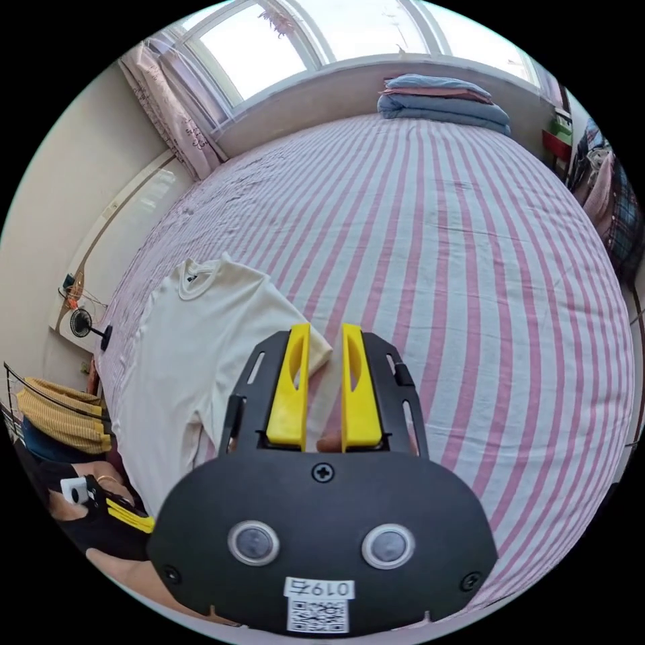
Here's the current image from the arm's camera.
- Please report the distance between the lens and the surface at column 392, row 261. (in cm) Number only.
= 24.9
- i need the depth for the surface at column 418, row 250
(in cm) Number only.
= 23.9
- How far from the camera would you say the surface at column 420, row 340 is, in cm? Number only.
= 19.2
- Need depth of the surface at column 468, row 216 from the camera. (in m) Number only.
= 0.229
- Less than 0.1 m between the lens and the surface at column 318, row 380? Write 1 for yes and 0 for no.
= 0
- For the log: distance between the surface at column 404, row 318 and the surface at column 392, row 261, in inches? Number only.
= 3.7
